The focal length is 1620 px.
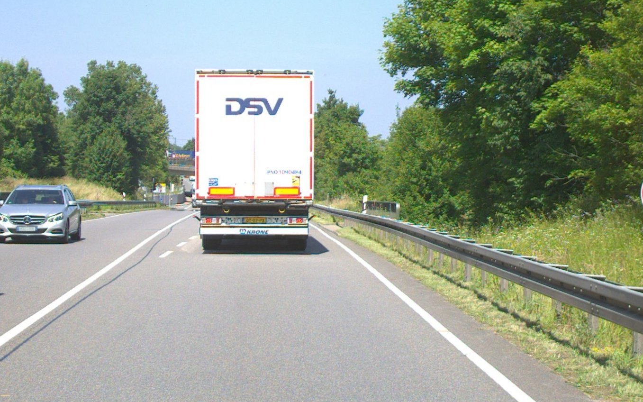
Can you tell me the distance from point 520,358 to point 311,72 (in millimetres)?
20146

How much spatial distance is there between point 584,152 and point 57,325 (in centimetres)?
2796

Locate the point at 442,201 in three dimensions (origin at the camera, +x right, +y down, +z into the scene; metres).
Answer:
(5.53, 0.02, 74.48)

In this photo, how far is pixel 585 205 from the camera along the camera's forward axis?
42.0 m

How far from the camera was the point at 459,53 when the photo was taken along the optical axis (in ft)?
156

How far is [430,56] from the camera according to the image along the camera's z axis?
52.8 meters

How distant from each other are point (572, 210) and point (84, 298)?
78.6ft

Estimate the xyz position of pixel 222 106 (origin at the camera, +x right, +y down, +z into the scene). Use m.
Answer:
(-2.08, -1.97, 34.13)

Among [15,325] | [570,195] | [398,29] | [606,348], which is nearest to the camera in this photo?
[606,348]

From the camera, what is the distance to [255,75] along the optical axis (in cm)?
3421

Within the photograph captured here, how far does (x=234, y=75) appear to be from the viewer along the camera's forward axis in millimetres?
34194

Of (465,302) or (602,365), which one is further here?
(465,302)

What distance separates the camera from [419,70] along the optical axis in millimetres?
54902

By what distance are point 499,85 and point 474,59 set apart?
2453 mm

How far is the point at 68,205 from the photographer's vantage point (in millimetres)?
41593

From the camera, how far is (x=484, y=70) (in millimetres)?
47570

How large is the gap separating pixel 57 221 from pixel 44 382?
2907 centimetres

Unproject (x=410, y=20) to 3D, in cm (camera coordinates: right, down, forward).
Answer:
(294, -597, 5405)

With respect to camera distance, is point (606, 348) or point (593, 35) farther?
point (593, 35)

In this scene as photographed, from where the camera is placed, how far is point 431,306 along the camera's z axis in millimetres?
20554

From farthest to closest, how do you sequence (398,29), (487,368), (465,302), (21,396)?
1. (398,29)
2. (465,302)
3. (487,368)
4. (21,396)

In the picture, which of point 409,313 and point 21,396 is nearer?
point 21,396

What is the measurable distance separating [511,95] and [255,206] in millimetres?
11520
